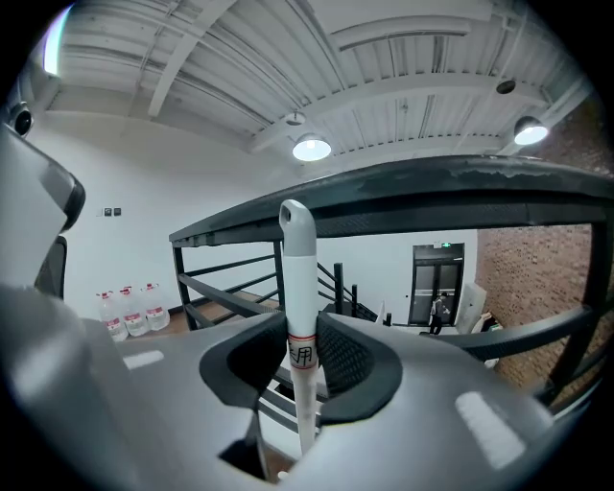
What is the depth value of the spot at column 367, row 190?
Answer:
0.14 m.
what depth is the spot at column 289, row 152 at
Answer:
3.29 m.
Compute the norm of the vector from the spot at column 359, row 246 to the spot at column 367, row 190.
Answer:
5.13 m.
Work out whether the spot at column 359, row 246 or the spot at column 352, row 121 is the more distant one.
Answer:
The spot at column 359, row 246.
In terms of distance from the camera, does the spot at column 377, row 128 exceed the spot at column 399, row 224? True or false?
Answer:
True.
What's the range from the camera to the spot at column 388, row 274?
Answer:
4.54 m.
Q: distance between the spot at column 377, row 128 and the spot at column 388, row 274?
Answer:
4.35 m.
